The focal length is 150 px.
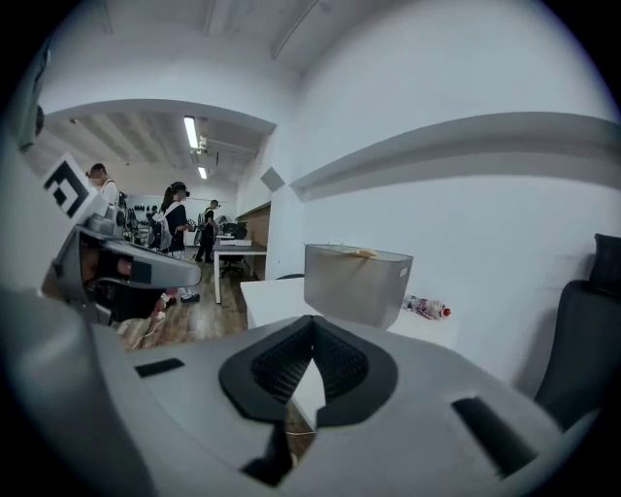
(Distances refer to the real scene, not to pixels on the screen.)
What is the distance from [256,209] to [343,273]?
2.731 m

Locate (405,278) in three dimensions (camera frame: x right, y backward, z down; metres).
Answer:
(0.295, -0.406, 0.108)

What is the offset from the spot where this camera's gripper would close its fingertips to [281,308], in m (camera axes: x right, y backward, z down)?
(-0.100, -0.395, 0.182)

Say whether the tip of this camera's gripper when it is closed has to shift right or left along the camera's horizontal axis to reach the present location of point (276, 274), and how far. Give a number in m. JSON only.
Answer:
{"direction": "left", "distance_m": 0.334}

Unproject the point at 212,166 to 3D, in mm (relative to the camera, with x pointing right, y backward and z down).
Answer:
(-3218, -3877, -2516)

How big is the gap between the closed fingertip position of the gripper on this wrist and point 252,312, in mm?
428

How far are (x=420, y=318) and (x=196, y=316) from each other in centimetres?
201.6

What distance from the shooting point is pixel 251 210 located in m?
2.943

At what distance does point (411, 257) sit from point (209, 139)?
3907mm

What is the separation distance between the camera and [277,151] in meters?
1.213

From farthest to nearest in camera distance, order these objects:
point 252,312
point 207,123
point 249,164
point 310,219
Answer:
point 249,164 → point 207,123 → point 310,219 → point 252,312

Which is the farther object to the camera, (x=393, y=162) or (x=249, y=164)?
(x=249, y=164)

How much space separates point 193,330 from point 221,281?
4.829ft

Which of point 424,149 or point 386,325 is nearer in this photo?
point 386,325

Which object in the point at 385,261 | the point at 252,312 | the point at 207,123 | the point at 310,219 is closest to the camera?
the point at 385,261

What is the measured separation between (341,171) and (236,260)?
284.9 centimetres

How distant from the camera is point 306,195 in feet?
4.377

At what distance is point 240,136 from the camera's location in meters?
2.862

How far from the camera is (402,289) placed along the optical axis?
1.350ft

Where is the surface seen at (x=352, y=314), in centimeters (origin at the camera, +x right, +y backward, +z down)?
(12.1, -39.2, 20.4)

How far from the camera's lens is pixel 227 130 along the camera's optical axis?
2593 millimetres

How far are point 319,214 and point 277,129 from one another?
3.302 ft

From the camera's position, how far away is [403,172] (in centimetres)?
58.6

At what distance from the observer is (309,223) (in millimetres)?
1281

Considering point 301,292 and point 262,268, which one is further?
point 262,268

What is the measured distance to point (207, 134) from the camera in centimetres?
256.8

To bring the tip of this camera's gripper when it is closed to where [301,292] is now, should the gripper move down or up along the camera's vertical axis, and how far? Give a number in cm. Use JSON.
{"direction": "down", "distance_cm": 17.7}
